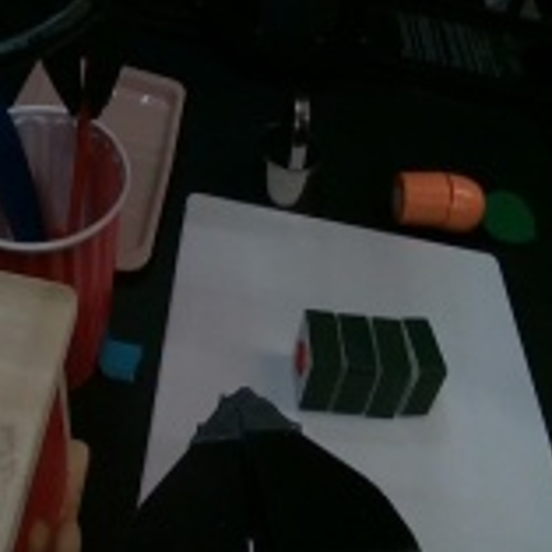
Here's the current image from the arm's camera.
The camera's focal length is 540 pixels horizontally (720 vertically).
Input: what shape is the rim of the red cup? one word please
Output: round
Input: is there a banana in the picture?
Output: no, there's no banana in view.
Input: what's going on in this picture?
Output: a dark gripper reaches over a white board with a sliced toy sushi roll on it, with a red cup, a pinkish tray and an orange toy carrot around it on a dark surface.
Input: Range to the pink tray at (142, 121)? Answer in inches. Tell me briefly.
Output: 19.9 inches from the camera.
